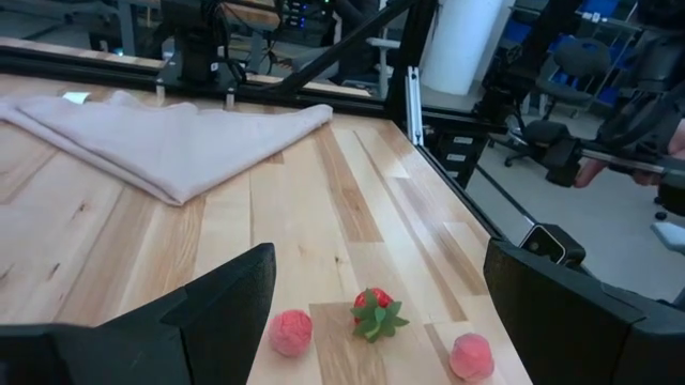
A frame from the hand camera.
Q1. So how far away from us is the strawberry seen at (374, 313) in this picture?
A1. ~245 millimeters

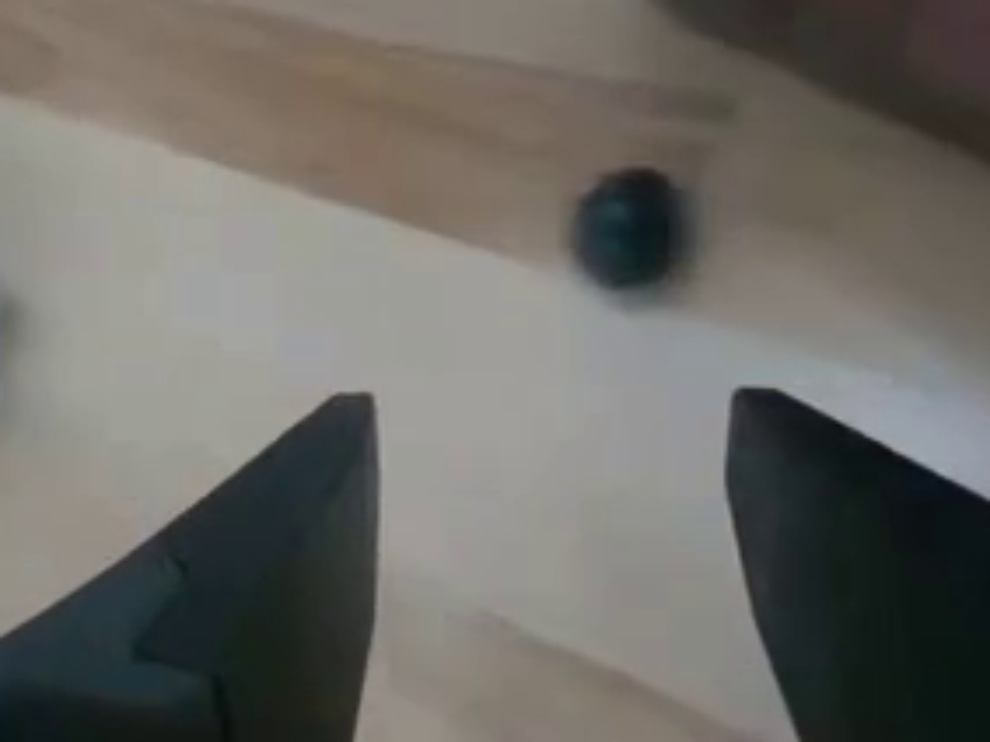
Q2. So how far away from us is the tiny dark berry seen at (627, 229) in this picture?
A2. ~151 millimeters

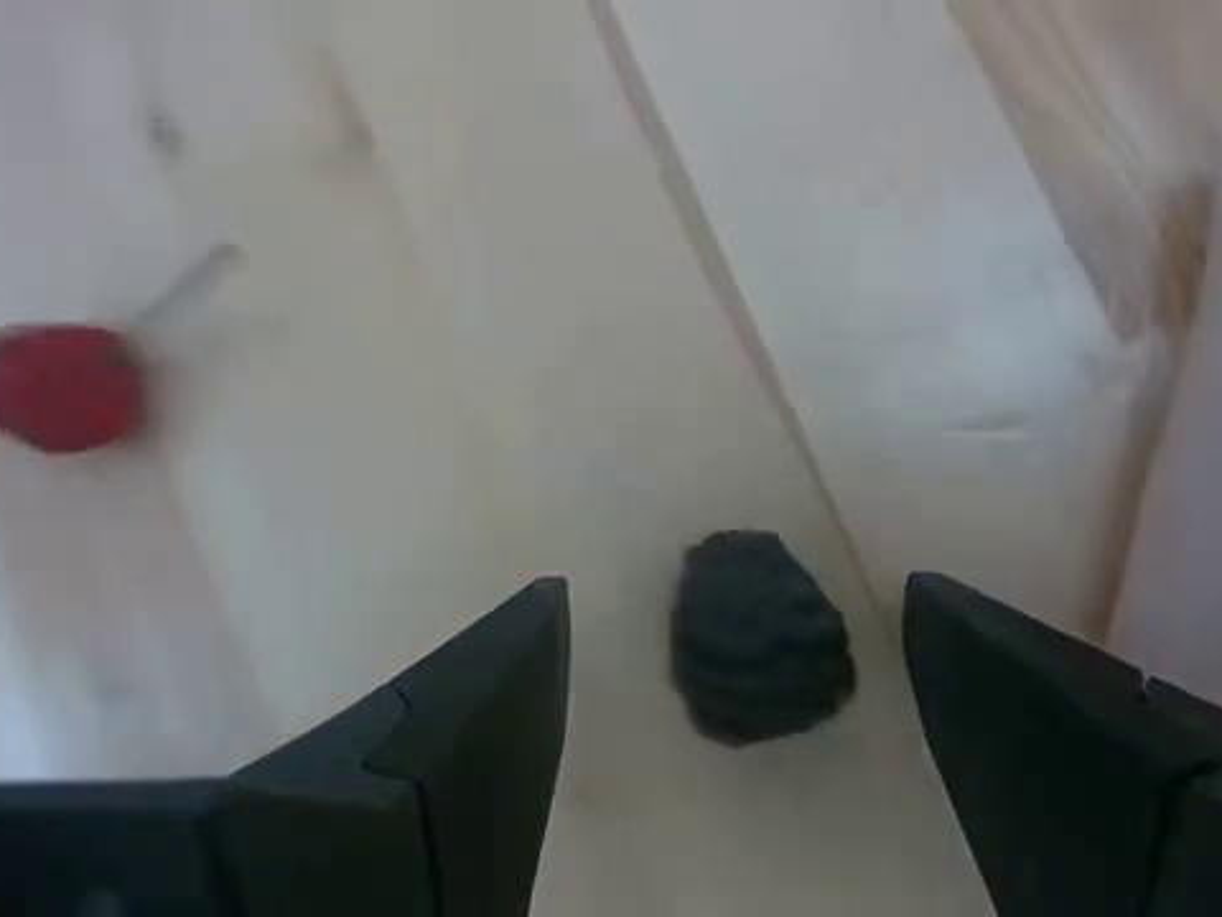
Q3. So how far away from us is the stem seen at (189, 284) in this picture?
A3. ~135 millimeters

